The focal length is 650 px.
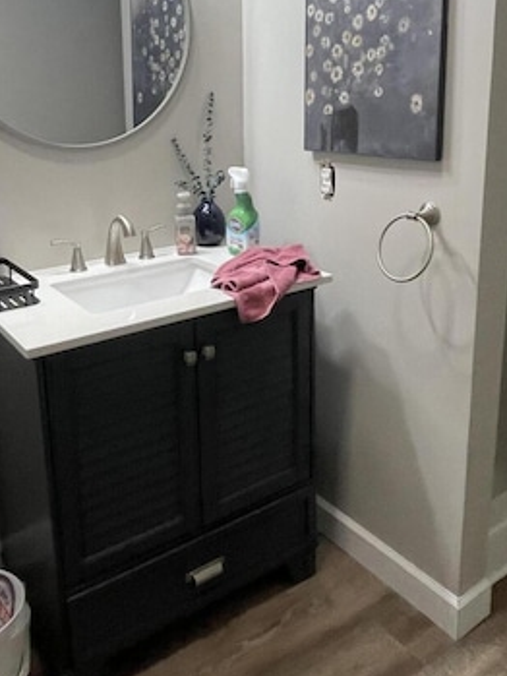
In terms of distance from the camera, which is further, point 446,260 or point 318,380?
point 318,380

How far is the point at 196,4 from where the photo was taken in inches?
70.6

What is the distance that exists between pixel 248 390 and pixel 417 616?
0.75 m

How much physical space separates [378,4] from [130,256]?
956 millimetres

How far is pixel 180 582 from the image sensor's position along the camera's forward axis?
1681 mm

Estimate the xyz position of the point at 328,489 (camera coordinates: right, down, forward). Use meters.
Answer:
(0.22, 0.43, 2.09)

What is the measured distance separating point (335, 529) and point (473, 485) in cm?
56

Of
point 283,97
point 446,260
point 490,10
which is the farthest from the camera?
point 283,97

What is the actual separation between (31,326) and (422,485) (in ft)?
3.39

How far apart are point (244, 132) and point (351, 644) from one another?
1.44m

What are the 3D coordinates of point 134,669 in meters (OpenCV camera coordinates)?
(-0.28, 0.76, 1.71)

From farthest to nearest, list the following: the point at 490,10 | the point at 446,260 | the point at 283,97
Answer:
the point at 283,97
the point at 446,260
the point at 490,10

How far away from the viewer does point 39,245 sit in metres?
1.74

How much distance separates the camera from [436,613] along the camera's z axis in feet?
5.91

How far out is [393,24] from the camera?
55.3 inches

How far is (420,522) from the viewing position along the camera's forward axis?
1.78m

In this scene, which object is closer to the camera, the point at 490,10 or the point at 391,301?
the point at 490,10

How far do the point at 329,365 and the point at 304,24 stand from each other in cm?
96

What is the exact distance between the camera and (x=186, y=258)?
187 cm

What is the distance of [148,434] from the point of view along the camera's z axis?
151 centimetres

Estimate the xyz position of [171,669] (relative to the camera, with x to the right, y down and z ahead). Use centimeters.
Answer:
(-20, 76, 171)

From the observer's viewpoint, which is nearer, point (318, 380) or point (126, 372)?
point (126, 372)

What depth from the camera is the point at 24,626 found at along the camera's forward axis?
1.53m
